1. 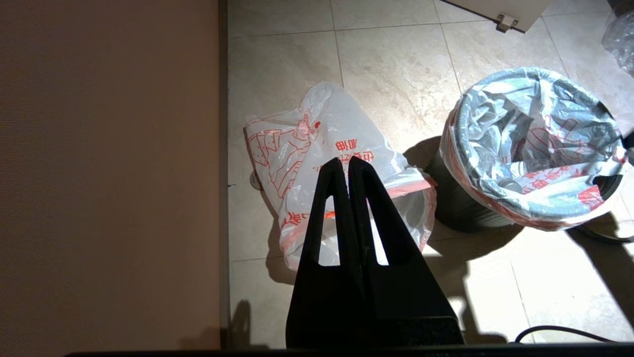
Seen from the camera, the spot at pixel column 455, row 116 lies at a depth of forty-eight centimetres.
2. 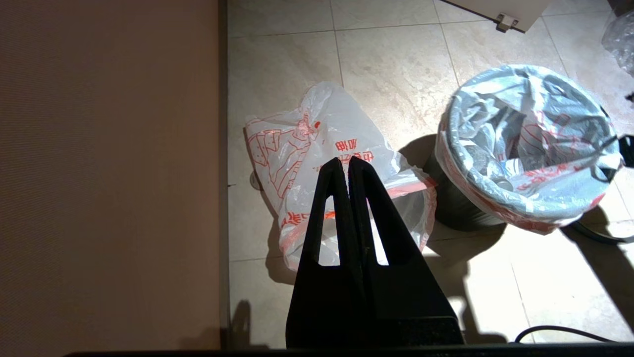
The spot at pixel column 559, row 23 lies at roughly ninety-two centimetres from the camera.
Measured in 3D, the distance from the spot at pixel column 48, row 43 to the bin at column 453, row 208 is sixty-three centimetres.
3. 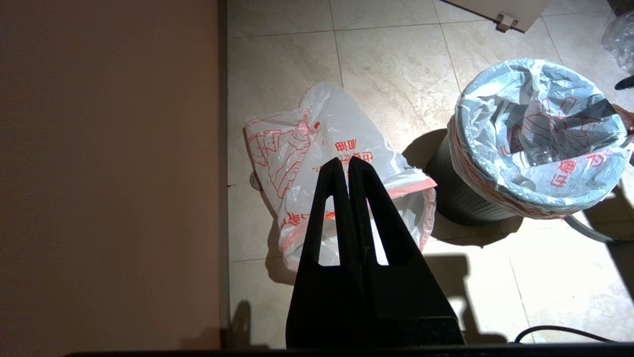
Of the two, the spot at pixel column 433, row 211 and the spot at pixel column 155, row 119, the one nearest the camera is the spot at pixel column 155, row 119.
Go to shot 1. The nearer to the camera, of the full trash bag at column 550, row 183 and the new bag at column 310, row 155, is the full trash bag.
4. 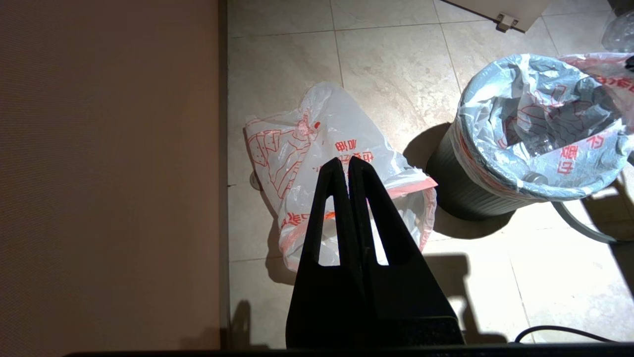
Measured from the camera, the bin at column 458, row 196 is sixty-one centimetres away.
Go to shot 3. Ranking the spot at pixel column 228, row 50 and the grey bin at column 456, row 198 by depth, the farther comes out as the spot at pixel column 228, row 50.
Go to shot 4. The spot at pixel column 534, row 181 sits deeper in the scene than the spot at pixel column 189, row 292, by six centimetres.
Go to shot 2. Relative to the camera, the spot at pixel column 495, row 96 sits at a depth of fifty-two centimetres.
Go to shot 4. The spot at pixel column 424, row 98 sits eighty-three centimetres from the camera.
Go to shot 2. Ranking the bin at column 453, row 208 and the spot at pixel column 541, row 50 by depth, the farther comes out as the spot at pixel column 541, row 50.
